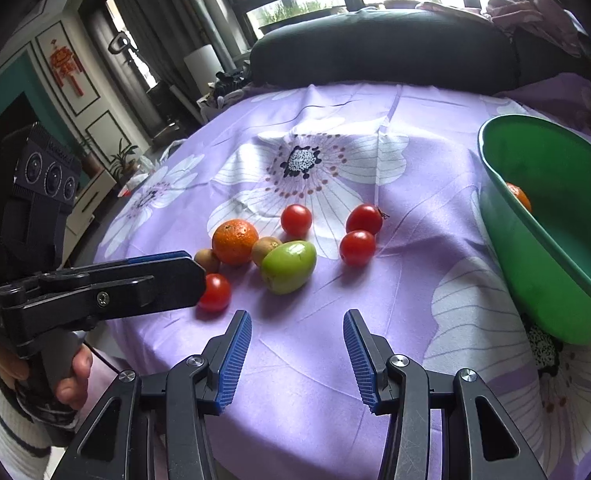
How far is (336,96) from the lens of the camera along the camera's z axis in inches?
16.98

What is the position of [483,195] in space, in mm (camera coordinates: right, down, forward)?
(126, -33, 125)

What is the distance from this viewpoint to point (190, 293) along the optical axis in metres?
0.08

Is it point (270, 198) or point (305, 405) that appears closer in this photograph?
point (305, 405)

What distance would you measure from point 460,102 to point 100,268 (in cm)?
50.8

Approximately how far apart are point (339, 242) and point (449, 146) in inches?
5.92

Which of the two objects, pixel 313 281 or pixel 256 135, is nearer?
pixel 313 281

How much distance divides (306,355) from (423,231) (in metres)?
0.11

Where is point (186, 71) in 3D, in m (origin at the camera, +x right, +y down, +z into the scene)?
(-0.664, -1.040, 1.098)

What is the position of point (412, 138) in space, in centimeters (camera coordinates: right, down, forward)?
(12.2, -10.9, 21.7)

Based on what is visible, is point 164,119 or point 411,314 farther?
point 164,119

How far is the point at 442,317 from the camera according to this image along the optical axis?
0.11 metres

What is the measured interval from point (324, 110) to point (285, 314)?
0.35 metres

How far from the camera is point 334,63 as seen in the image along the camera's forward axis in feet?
1.64

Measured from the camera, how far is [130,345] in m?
0.17

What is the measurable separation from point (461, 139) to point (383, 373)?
12.04 inches

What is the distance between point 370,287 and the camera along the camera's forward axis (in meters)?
0.16

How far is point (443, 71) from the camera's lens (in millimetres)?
366

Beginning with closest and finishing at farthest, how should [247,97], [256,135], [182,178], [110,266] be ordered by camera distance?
[110,266] → [256,135] → [182,178] → [247,97]

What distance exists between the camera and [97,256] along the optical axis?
35.0cm

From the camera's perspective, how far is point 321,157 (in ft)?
0.86

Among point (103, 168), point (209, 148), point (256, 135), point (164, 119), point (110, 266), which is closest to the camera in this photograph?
point (110, 266)

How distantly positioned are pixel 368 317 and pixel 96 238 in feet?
6.83
